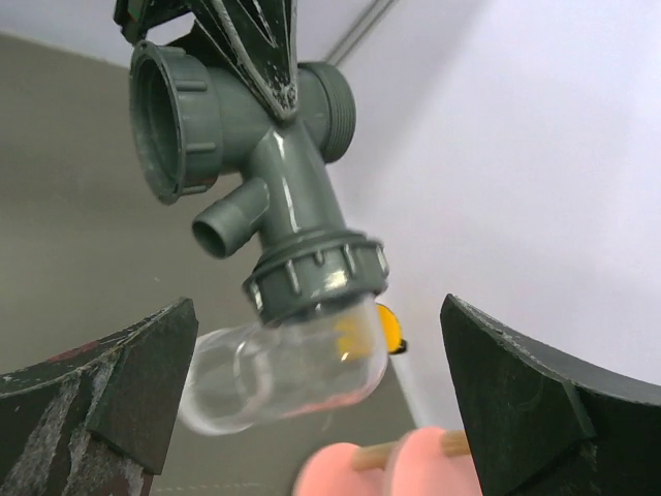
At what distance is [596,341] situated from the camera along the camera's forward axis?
1.930ft

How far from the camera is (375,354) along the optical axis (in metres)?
0.176

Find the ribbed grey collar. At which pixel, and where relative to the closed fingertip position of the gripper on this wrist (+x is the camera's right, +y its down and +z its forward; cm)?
(315, 277), offset (-0.2, -1.0, 1.6)

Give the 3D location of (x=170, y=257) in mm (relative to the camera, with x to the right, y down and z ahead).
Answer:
(-235, 9, 594)

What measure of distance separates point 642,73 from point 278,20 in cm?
59.9

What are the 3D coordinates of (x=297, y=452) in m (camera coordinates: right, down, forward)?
(-0.047, 0.291, 0.583)

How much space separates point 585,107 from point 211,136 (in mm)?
630

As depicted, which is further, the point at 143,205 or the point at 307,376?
the point at 143,205

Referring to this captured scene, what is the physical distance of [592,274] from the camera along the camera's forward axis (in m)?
0.592

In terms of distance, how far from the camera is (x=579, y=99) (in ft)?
1.972

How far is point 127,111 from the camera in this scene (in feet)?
2.178

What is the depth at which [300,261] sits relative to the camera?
0.168 metres

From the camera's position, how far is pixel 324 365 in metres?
0.171

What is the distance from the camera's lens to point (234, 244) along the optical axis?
0.571ft

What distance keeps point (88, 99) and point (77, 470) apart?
2.288ft

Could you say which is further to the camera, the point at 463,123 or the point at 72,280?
the point at 463,123

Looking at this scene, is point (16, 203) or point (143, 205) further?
point (143, 205)

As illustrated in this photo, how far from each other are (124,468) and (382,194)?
30.99 inches
